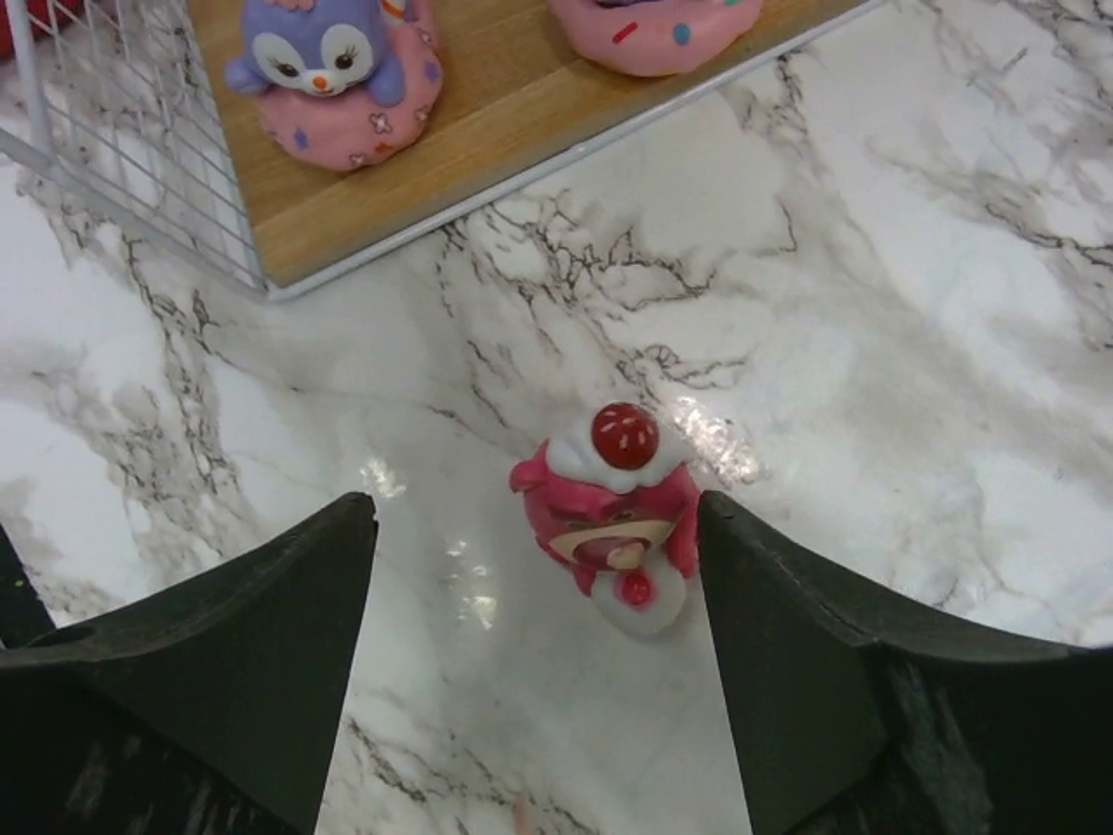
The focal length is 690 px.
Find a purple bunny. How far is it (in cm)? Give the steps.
Pixel: (315, 47)
Edge pixels: (243, 41), (396, 55)
Apparent span = √((396 − 243)² + (55 − 41)²) = 154 px
True span ≈ 3.8 cm
Depth = focal length × true span ÷ apparent span = 690 × 3.8 ÷ 154 = 17.0 cm
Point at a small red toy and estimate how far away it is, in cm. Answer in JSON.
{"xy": [609, 491], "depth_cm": 14.2}
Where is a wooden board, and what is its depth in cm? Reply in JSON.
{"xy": [524, 96], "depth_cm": 20.5}
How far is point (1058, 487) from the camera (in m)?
0.167
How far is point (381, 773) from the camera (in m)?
0.189
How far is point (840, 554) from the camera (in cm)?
17.4
